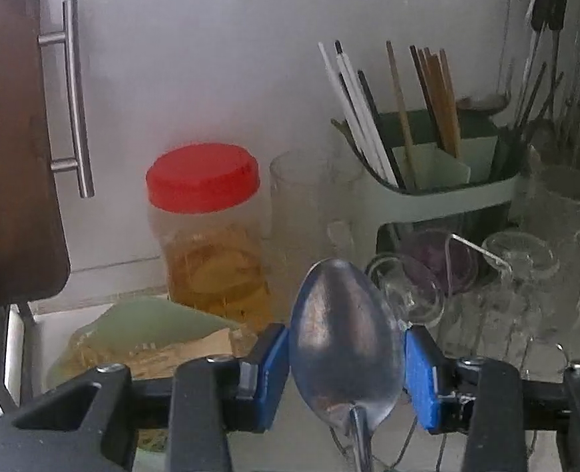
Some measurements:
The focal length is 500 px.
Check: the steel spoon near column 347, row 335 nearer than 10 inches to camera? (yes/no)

Yes

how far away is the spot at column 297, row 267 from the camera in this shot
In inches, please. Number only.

17.6

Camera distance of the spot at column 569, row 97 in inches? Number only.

18.9

